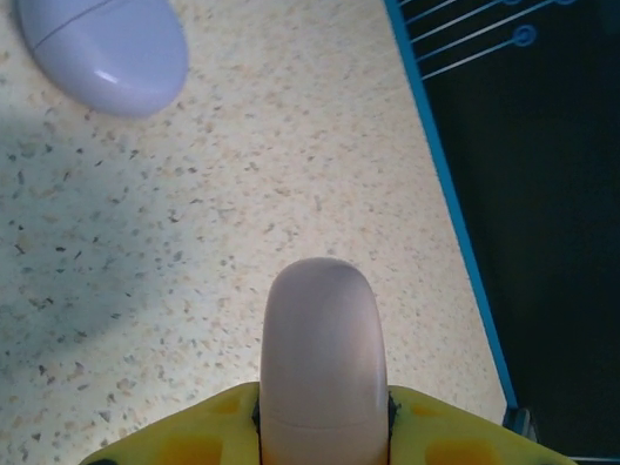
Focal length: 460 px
Could you check if the spot at 59,375 is closer to the camera than 0.2m?
Answer:
yep
Could you check if the lilac case at 102,38 is closer to the camera than 0.2m?
Answer:
yep
Could you check if the desk at 236,176 is closer to the camera than 0.1m?
Answer:
nope
